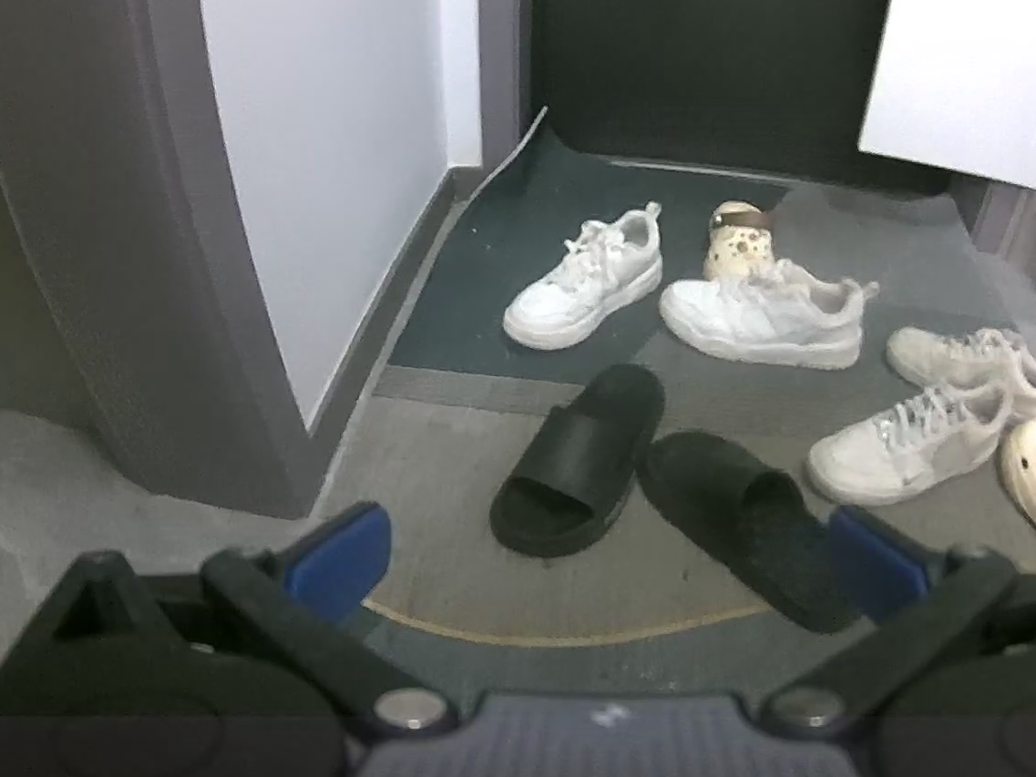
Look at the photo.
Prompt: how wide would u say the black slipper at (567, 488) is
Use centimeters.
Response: Best guess: 11.5 centimeters.

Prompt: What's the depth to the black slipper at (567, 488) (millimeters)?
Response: Close to 682 millimeters.

